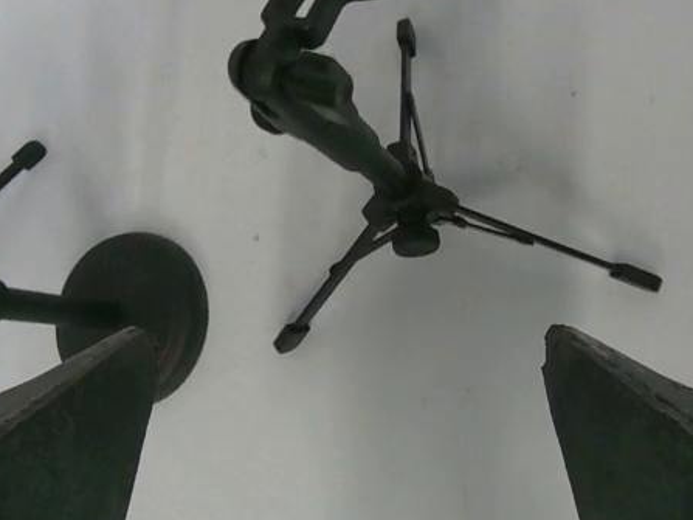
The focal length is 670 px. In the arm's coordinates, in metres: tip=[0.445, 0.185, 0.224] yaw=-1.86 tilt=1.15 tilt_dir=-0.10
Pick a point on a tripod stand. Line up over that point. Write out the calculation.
Tripod stand: pixel (406, 214)
Going straight down, the gripper lands at: (513, 381)
Error right in the picture ≈ -0.031 m
Error up in the picture ≈ 0.071 m
Picture right, in the arm's axes = (cos(yaw), sin(yaw)) = (cos(-1.86), sin(-1.86)) = (-0.285, -0.958)
Picture up, in the arm's axes = (-sin(yaw), cos(yaw)) = (0.958, -0.285)
Move = error right × picture right + error up × picture up = -0.031 × (-0.285, -0.958) + 0.071 × (0.958, -0.285) = (0.077, 0.009) m
Target = tip + move = (0.445, 0.185) + (0.077, 0.009) = (0.522, 0.194) m
Distance to move = √(0.077² + 0.009²) = 0.078 m
Lined up before moving (within 0.02 m)? 0.078 ≥ 0.02, so no
